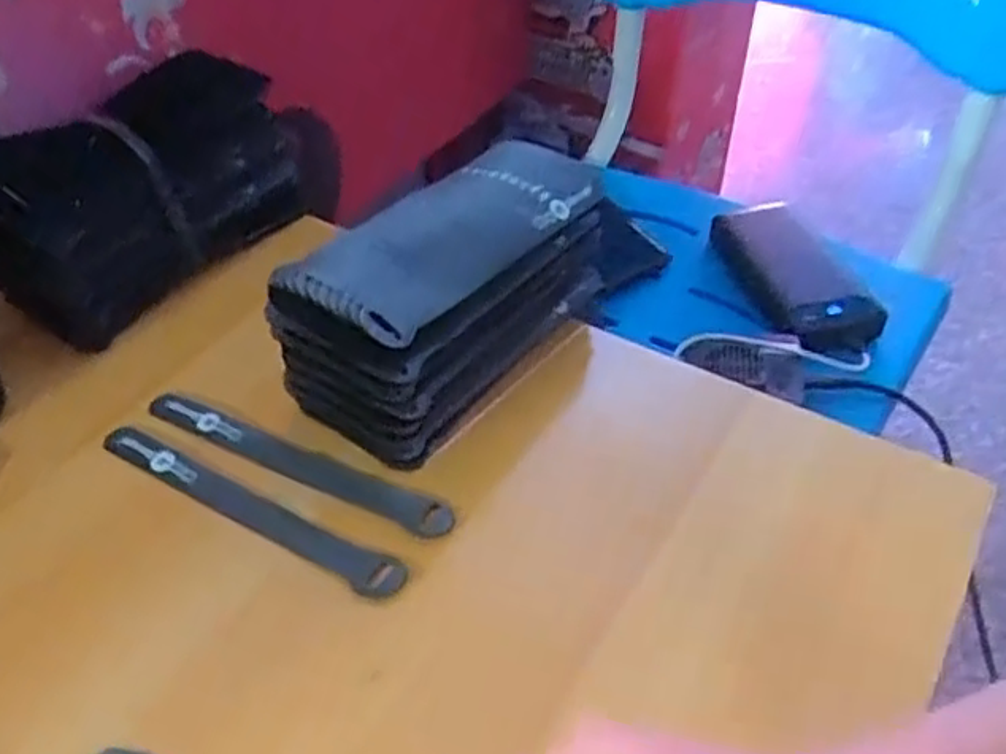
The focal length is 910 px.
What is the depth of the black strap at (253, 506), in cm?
47.6
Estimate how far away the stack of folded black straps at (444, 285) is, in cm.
51.5
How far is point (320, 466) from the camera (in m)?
0.49
